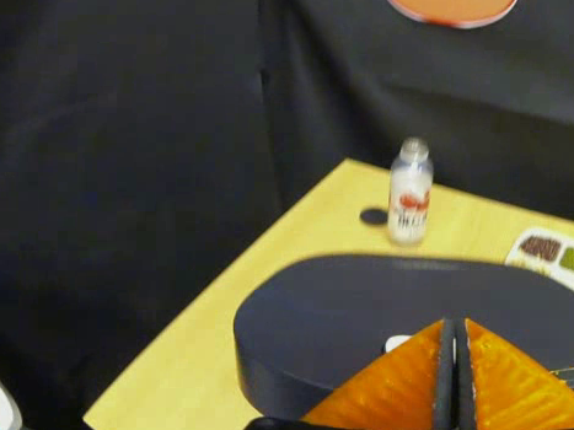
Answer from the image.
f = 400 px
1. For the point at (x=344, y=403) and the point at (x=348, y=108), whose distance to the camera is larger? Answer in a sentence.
I'd go with the point at (x=348, y=108).
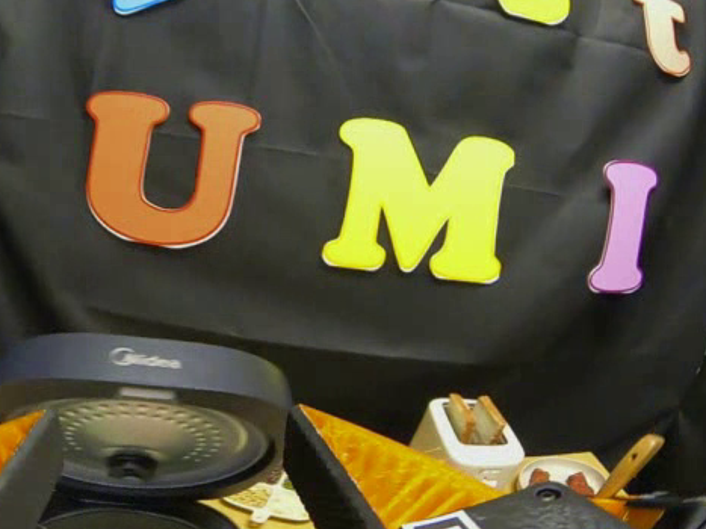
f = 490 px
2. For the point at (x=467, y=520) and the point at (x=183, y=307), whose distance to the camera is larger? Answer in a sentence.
I'd go with the point at (x=183, y=307).
